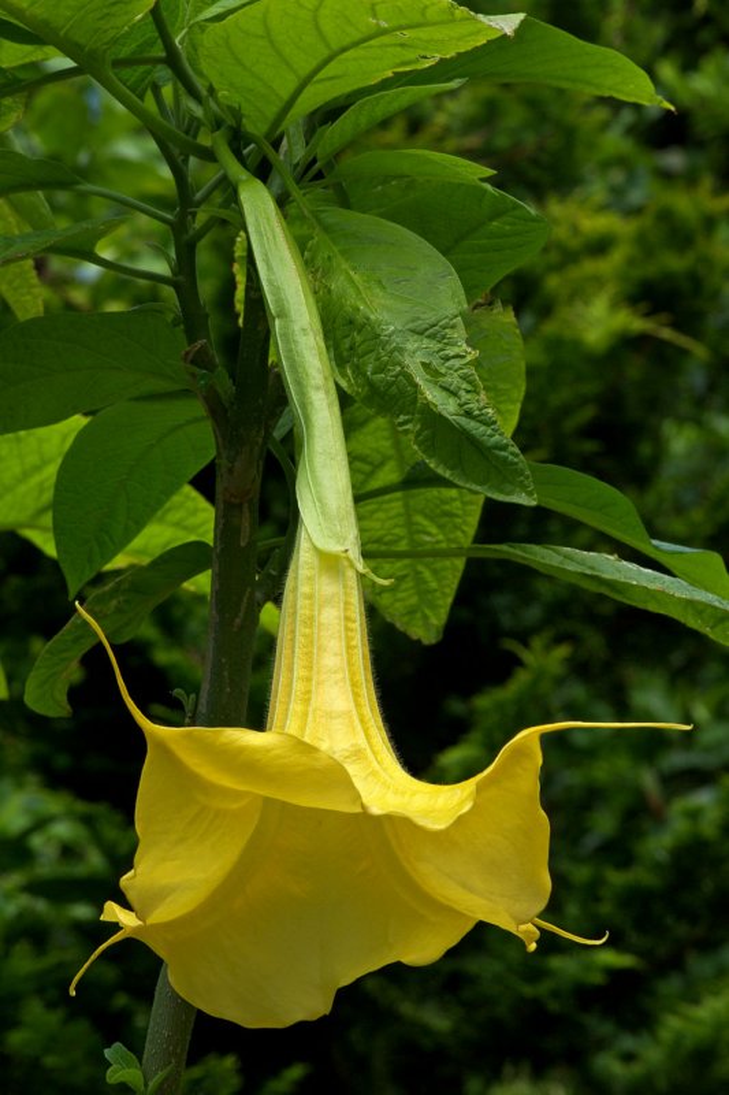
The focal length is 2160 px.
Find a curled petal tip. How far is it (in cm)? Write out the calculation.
Position in the image: (569, 934)
Opposite edges: (532, 923), (605, 942)
Size in pixels = √((605 - 532)² + (942 - 923)²) = 75 px
Real size ≈ 2.3 cm
Depth = focal length × real size / size in pixels = 2160 × 2.3 / 75 = 66.2 cm
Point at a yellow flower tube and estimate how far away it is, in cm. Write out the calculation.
Position in the image: (320, 831)
Opposite edges: (74, 983), (673, 724)
Size in pixels = √((673 - 74)² + (983 - 724)²) = 653 px
Real size ≈ 20.3 cm
Depth = focal length × real size / size in pixels = 2160 × 20.3 / 653 = 67.1 cm
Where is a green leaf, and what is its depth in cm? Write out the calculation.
Position in the image: (411, 349)
Opposite edges: (326, 210), (506, 500)
Size in pixels = √((506 - 326)² + (500 - 210)²) = 341 px
Real size ≈ 12.0 cm
Depth = focal length × real size / size in pixels = 2160 × 12.0 / 341 = 76.0 cm
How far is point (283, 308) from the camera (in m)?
0.747
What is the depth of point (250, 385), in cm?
84.2
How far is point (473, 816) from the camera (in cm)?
63.8
